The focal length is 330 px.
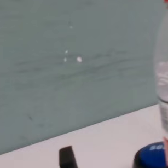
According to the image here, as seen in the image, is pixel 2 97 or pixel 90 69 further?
pixel 90 69

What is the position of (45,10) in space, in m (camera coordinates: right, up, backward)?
(-0.062, 0.121, -0.532)

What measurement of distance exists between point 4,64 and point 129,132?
0.763 ft

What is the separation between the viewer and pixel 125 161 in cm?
45.7

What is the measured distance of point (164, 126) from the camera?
29.7cm

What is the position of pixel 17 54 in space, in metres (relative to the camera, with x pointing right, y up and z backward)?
(-0.108, 0.047, -0.524)

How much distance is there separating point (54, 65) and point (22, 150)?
15.1cm

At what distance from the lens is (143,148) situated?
1.320 ft

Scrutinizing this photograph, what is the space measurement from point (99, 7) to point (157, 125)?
0.224 metres

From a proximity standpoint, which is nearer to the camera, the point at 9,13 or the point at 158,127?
the point at 9,13

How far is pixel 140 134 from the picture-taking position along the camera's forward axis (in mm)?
537

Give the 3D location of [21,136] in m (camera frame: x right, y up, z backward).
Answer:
(-0.105, -0.088, -0.550)

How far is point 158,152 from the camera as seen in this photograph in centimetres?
38.1

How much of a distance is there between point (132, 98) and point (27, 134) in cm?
21.5

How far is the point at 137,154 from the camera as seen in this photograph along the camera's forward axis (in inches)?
15.54

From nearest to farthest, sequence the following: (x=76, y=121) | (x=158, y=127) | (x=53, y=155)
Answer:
(x=53, y=155) → (x=158, y=127) → (x=76, y=121)

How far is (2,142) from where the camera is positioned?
1.762ft

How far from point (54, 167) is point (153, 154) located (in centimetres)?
15.4

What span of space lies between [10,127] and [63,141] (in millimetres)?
91

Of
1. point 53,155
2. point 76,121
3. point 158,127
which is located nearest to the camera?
point 53,155

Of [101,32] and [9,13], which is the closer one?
[9,13]

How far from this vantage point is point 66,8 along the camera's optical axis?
548 mm

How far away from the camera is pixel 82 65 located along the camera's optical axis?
0.579 meters
